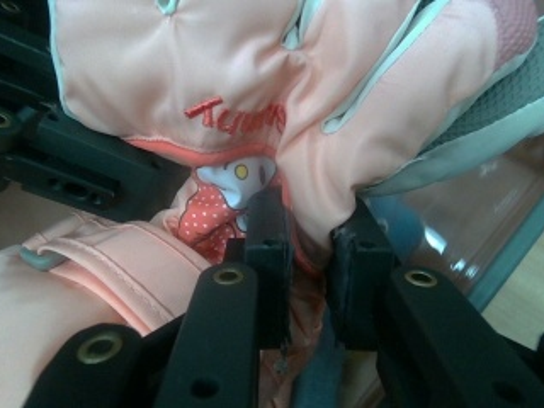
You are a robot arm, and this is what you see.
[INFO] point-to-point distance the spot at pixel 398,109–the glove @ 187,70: 4.6 cm.
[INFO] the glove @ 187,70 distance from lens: 8.2 cm.
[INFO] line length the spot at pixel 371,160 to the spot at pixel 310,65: 2.3 cm.
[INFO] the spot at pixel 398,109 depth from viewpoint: 7.3 cm.
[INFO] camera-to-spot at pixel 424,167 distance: 8.9 cm.
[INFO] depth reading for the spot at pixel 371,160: 7.8 cm.
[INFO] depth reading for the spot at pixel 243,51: 8.1 cm.
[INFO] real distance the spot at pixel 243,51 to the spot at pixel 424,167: 5.0 cm.
